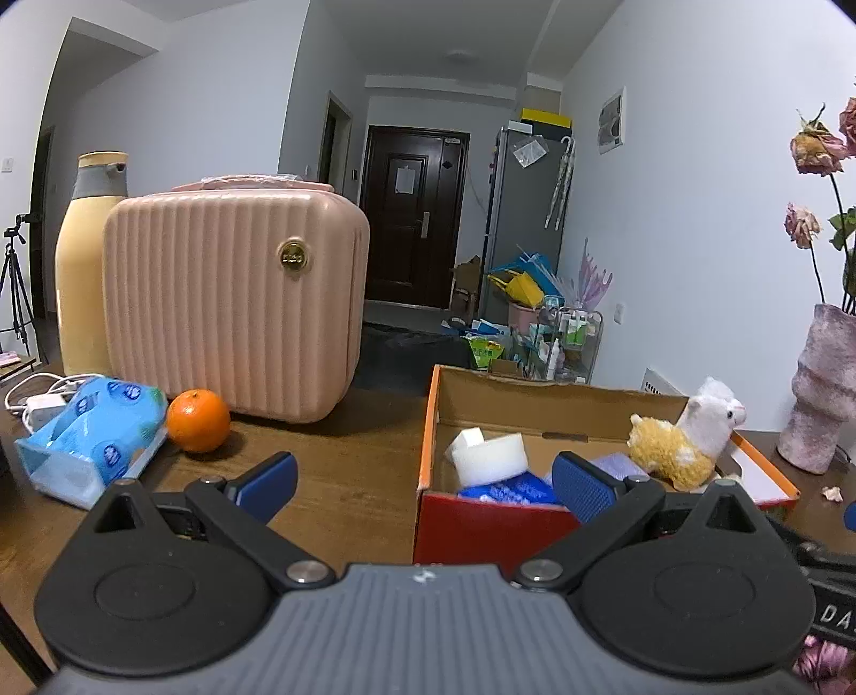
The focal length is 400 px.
Along the camera's viewing axis, the cardboard box is 0.22m out.
Measured from the camera, the white foam block is 0.30m away.
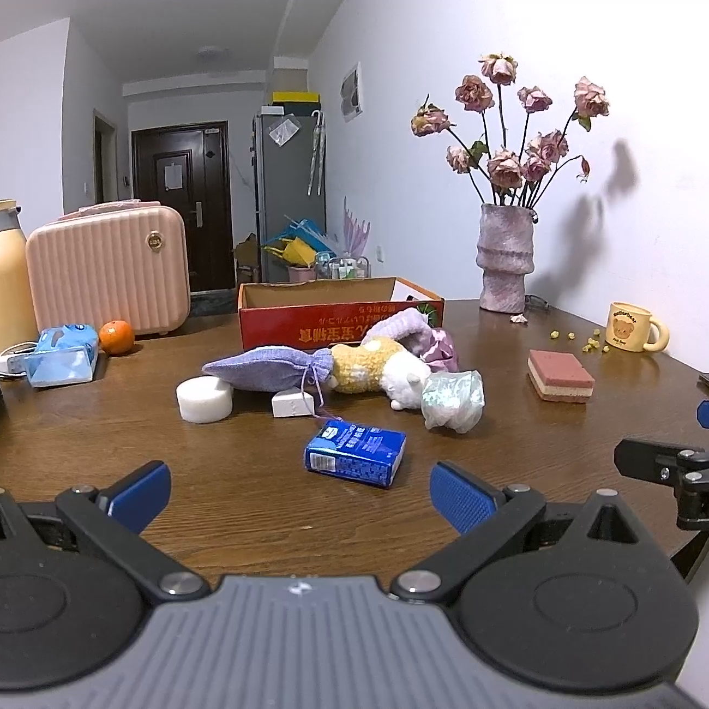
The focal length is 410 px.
Along the camera's viewing axis, the small white box located at (296, 404) is 0.42m out.
Measured from the camera, the open red cardboard box located at (304, 328) is 0.61m away.
